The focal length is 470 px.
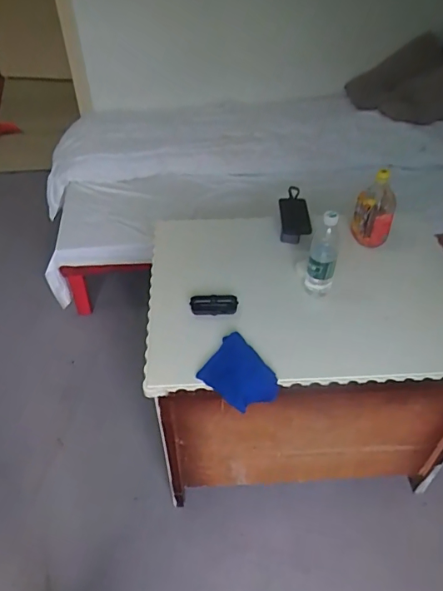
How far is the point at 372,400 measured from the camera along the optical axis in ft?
3.360

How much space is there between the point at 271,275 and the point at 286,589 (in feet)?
2.668

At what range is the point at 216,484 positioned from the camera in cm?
130.2

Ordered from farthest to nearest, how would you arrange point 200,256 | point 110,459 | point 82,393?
1. point 82,393
2. point 110,459
3. point 200,256

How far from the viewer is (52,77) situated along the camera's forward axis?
2422mm

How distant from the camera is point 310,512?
1289mm

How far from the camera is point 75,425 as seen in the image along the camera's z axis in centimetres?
154.2

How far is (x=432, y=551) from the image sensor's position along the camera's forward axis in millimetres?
1267

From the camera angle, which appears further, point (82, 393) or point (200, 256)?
point (82, 393)

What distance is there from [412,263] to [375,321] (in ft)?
0.614

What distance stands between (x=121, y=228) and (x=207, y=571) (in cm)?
115.8

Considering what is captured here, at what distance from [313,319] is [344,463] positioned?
42.3 cm

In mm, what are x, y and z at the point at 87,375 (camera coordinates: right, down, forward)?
(-474, 285, 1664)

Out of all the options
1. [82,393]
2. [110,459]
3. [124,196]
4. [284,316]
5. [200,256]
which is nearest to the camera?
[284,316]

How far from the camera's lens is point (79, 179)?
5.868ft

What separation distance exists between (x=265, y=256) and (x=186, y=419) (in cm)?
45.2

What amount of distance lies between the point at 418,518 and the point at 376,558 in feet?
0.589

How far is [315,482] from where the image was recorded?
132.2 centimetres

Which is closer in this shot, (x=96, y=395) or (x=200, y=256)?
(x=200, y=256)

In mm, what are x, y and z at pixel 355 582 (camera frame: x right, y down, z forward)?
(344, 735, 1203)

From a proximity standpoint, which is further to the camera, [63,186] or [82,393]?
[63,186]

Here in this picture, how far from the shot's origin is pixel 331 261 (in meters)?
1.033

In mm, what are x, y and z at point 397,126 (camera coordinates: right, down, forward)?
(731, -700, 1950)
